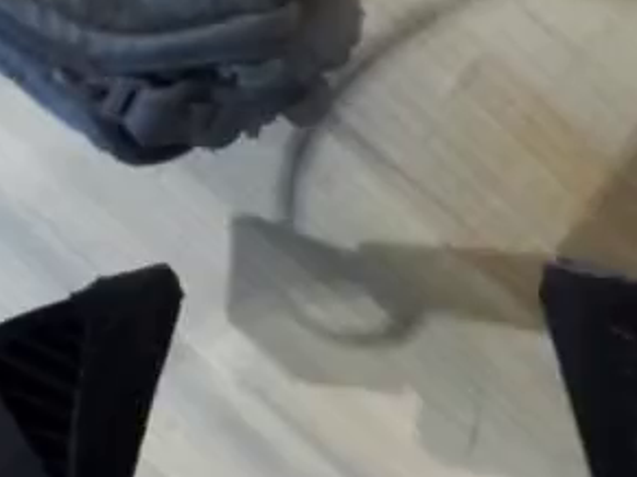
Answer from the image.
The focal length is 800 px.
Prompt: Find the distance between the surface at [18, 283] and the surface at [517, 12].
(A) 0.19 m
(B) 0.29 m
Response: (A)

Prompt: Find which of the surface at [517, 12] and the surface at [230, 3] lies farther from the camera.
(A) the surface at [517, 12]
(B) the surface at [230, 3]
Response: (A)

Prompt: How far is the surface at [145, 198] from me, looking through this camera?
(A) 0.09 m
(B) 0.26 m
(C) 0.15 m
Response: (B)

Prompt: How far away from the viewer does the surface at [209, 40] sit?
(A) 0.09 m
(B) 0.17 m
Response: (B)

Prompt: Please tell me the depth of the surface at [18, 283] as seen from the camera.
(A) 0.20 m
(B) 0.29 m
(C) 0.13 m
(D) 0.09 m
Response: (B)

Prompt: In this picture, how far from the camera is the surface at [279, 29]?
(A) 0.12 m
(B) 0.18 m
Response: (B)

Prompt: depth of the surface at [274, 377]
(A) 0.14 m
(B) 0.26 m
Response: (B)

